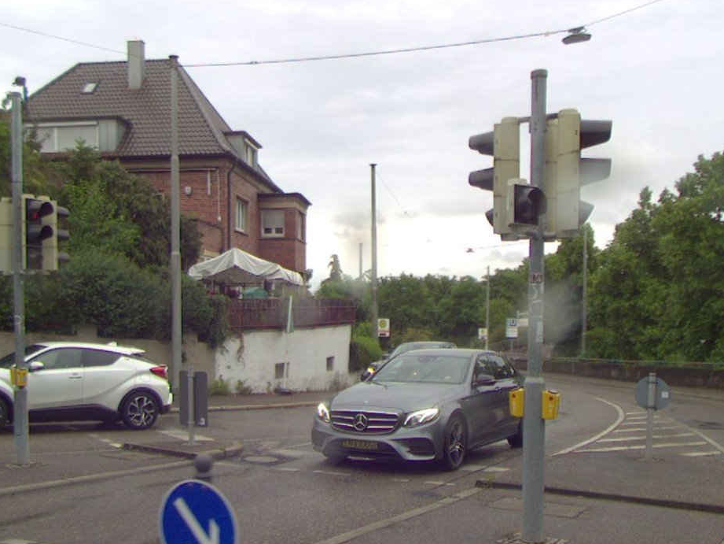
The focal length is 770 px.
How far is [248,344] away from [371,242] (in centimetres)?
1201

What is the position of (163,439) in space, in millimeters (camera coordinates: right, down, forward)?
(-3366, 2718, 12736)

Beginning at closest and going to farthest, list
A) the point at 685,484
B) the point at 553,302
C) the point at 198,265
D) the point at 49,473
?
the point at 685,484 → the point at 49,473 → the point at 198,265 → the point at 553,302

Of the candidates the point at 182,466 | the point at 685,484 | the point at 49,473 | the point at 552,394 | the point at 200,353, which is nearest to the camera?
the point at 552,394

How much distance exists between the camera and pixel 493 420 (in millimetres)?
5932

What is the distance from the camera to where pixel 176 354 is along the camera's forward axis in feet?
68.7

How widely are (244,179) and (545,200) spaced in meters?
28.7

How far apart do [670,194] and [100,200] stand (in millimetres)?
24801

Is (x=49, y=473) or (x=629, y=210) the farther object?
(x=629, y=210)

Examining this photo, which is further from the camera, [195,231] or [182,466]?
[195,231]

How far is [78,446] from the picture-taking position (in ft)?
37.0

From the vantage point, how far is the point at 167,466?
9.50 meters

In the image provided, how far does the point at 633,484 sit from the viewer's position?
8.12m

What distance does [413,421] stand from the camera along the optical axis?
9.31 meters

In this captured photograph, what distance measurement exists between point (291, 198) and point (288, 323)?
41.7ft

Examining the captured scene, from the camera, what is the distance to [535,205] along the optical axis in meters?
6.01

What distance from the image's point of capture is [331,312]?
28.0m

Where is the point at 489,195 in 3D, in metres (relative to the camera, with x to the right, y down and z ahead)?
(0.95, -0.55, 6.01)

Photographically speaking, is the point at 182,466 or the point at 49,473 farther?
the point at 182,466

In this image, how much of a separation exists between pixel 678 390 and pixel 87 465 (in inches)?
956

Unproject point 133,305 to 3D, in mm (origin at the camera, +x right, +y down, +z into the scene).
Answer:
(-6100, 854, 20180)

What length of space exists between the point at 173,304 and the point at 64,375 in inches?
322

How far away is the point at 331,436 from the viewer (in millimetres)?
9251
